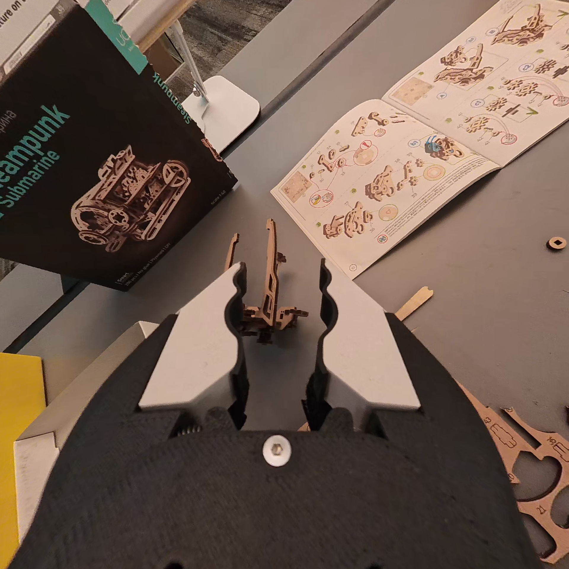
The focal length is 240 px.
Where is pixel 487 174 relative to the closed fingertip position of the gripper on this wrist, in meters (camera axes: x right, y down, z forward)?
(0.156, -0.070, 0.030)

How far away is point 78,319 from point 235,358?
0.36 m

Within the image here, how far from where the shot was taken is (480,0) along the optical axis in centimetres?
24.6

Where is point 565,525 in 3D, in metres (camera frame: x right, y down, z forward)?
(0.146, 0.125, 0.123)

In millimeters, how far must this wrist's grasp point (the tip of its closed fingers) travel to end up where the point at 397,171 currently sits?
138

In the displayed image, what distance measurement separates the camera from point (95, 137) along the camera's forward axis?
0.18m

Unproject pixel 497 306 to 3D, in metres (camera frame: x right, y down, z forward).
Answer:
(0.146, 0.015, 0.163)

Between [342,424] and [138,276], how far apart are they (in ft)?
1.03

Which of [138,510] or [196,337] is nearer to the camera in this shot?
[138,510]

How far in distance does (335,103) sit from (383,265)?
0.21 meters

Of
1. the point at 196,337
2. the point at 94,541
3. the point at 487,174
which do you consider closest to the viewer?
the point at 94,541

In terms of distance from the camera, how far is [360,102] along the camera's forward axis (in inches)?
10.33

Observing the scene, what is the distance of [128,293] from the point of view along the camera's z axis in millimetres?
302

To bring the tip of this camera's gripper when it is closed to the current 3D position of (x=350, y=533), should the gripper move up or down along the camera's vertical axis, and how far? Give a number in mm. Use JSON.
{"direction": "down", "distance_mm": 56}

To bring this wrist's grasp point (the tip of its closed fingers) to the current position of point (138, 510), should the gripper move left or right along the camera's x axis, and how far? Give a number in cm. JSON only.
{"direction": "left", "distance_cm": 2.5}

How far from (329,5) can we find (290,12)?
0.226 ft

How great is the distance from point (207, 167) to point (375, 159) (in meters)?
0.17

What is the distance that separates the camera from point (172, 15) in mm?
210

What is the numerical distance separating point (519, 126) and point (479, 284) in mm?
137

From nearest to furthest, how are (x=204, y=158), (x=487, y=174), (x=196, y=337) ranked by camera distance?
1. (x=196, y=337)
2. (x=487, y=174)
3. (x=204, y=158)

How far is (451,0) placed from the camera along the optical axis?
0.853 ft

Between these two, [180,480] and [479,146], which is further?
[479,146]

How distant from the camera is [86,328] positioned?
31.0cm

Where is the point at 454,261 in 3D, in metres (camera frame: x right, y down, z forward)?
(0.129, -0.017, 0.181)

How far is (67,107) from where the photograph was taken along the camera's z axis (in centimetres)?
16.5

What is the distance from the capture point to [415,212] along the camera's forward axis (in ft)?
0.63

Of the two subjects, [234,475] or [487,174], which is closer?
[234,475]
